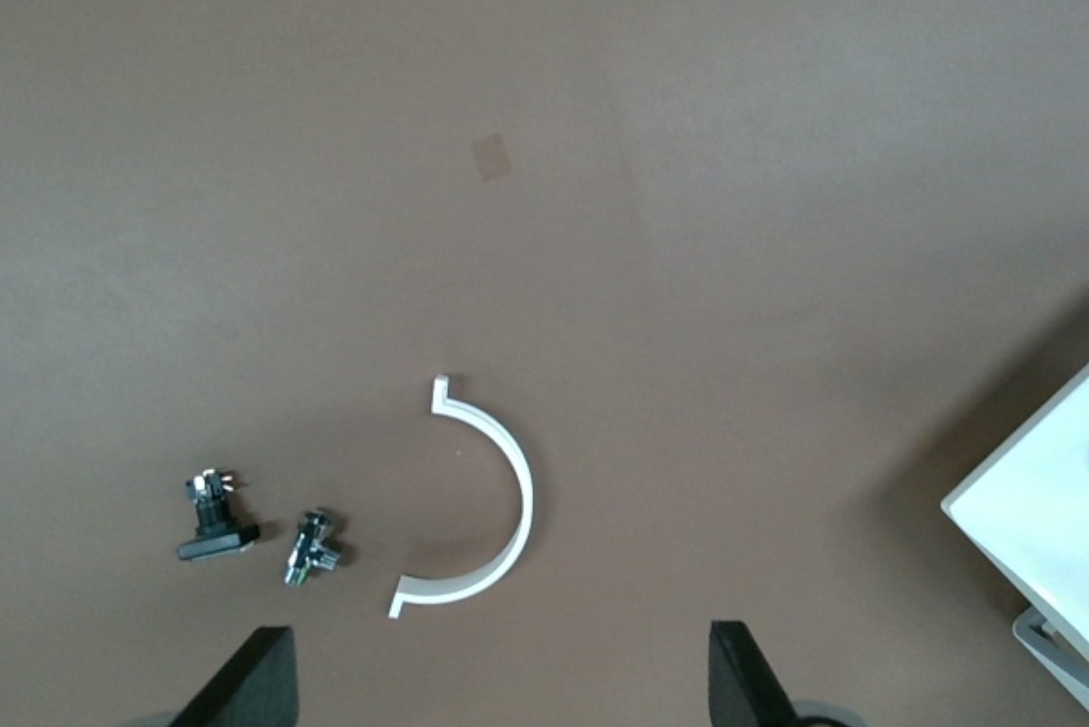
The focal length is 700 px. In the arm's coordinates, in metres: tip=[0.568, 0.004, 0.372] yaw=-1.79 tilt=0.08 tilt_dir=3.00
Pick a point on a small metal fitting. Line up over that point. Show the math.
Small metal fitting: pixel (308, 548)
Going straight down, the gripper lands at: (534, 372)
Gap right in the picture ≈ -0.180 m
Gap up in the picture ≈ -0.134 m
Picture right, in the arm's axes = (cos(yaw), sin(yaw)) = (cos(-1.79), sin(-1.79)) = (-0.217, -0.976)
Picture up, in the arm's axes = (-sin(yaw), cos(yaw)) = (0.976, -0.217)
Move = gap right * picture right + gap up * picture up = -0.180 * (-0.217, -0.976) + (-0.134) * (0.976, -0.217) = (-0.092, 0.205) m
Goal = tip + move = (0.568, 0.004) + (-0.092, 0.205) = (0.476, 0.209) m
Distance to move = sqrt((-0.092)^2 + 0.205^2) = 0.225 m
Lined up before moving (within 0.02 m)? 0.225 >= 0.02, so no
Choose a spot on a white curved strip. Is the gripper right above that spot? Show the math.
White curved strip: pixel (524, 504)
Going straight down, the gripper lands at: (534, 372)
Gap right in the picture ≈ -0.010 m
Gap up in the picture ≈ -0.102 m
Picture right, in the arm's axes = (cos(yaw), sin(yaw)) = (cos(-1.79), sin(-1.79)) = (-0.217, -0.976)
Picture up, in the arm's axes = (-sin(yaw), cos(yaw)) = (0.976, -0.217)
Move = gap right * picture right + gap up * picture up = -0.010 * (-0.217, -0.976) + (-0.102) * (0.976, -0.217) = (-0.097, 0.032) m
Goal = tip + move = (0.568, 0.004) + (-0.097, 0.032) = (0.471, 0.036) m
Distance to move = sqrt((-0.097)^2 + 0.032^2) = 0.102 m
Lined up (within 0.02 m)? 0.102 >= 0.02, so no
